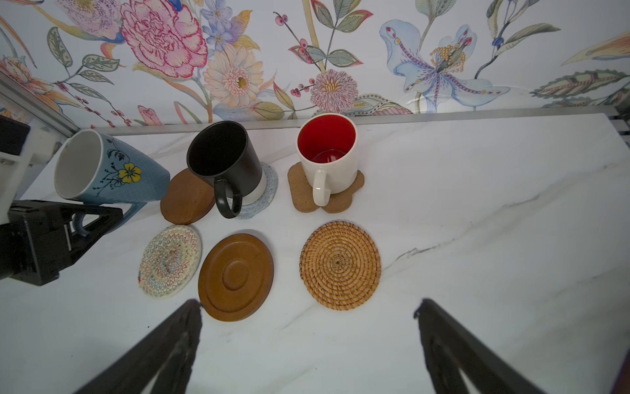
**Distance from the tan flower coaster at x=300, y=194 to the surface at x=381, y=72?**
24.2cm

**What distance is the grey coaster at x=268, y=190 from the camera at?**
37.1cm

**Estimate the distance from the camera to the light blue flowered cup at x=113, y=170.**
25.7cm

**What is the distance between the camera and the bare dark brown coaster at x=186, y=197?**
38.8cm

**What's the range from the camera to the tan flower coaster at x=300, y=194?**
35.5cm

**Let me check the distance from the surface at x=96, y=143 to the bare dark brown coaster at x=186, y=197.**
14.2cm

